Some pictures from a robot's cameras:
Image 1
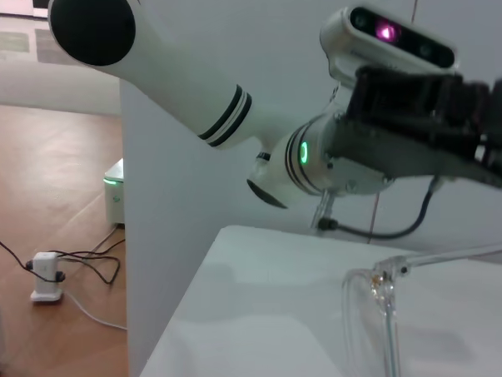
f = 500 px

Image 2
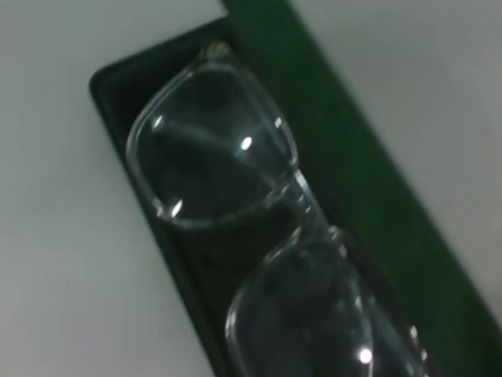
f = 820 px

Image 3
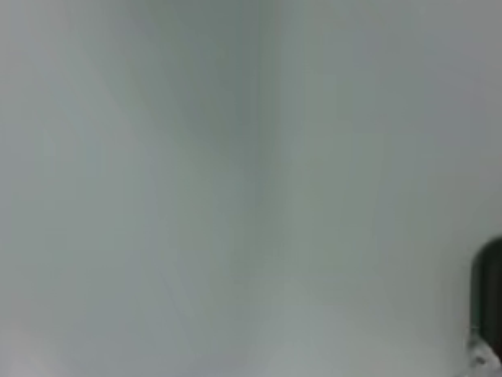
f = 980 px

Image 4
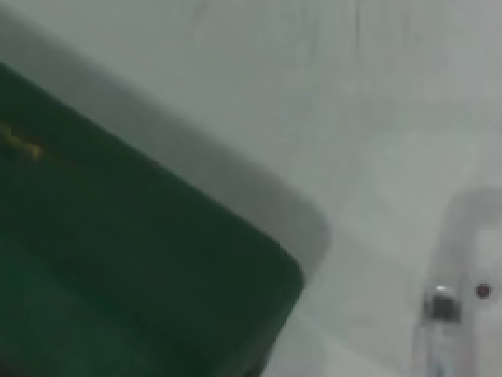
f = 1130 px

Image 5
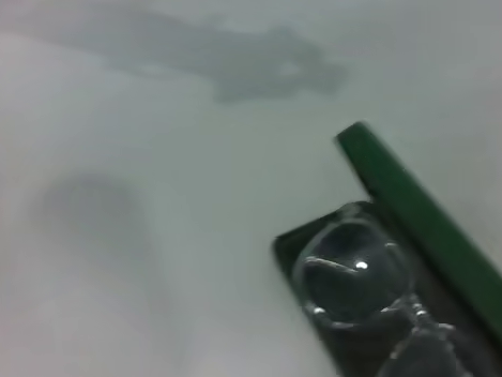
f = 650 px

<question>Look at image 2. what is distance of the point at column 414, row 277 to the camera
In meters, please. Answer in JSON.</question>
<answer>{"answer_m": 0.20}</answer>
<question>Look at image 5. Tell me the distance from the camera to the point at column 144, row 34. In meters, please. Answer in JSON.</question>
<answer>{"answer_m": 0.54}</answer>
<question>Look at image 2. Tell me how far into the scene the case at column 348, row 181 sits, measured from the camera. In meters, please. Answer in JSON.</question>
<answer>{"answer_m": 0.21}</answer>
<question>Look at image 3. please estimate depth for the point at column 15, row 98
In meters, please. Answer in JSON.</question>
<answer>{"answer_m": 0.32}</answer>
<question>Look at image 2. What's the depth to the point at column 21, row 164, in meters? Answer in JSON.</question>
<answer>{"answer_m": 0.30}</answer>
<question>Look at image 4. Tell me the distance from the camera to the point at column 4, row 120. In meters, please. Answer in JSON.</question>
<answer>{"answer_m": 0.19}</answer>
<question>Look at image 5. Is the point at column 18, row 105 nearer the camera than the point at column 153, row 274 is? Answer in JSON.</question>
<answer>{"answer": false}</answer>
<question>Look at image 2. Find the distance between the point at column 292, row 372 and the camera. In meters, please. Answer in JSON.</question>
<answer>{"answer_m": 0.26}</answer>
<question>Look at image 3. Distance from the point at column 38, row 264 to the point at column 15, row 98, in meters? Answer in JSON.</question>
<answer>{"answer_m": 0.06}</answer>
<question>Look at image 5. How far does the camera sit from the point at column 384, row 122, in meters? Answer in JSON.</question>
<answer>{"answer_m": 0.42}</answer>
